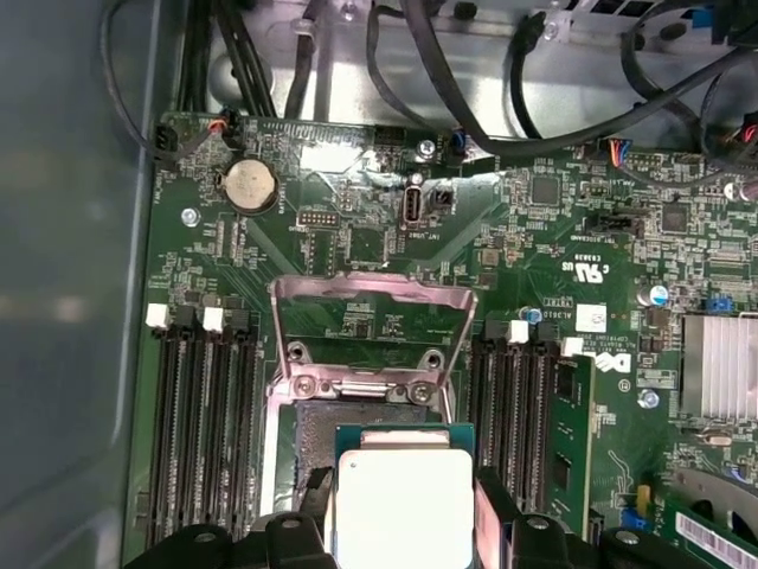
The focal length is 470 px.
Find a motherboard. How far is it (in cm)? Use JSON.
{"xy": [553, 302], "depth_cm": 19.8}
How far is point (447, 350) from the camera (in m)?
0.19
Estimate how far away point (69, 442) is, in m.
0.15
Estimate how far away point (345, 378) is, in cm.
18.2
